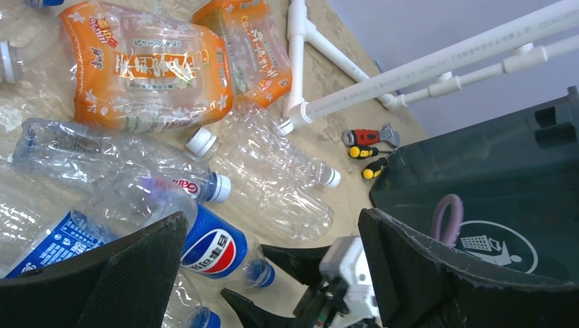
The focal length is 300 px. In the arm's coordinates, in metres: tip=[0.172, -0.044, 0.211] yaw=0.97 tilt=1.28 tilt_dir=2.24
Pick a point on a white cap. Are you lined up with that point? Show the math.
White cap: at (220, 197)
Going straight down, the gripper lands at: (135, 236)
Gap right in the image ≈ 0.070 m
Gap up in the image ≈ 0.044 m
Image right, in the arm's axes = (cos(yaw), sin(yaw)) = (cos(0.97), sin(0.97)) = (0.565, 0.825)
Image up, in the arm's axes = (-sin(yaw), cos(yaw)) = (-0.825, 0.565)
Move = gap right · image right + gap up · image up = 0.070 · (0.565, 0.825) + 0.044 · (-0.825, 0.565) = (0.003, 0.083) m
Target = tip + move = (0.172, -0.044) + (0.003, 0.083) = (0.175, 0.039) m
Distance to move = √(0.003² + 0.083²) = 0.083 m
Lined up (within 0.02 m)? 0.083 ≥ 0.02, so no
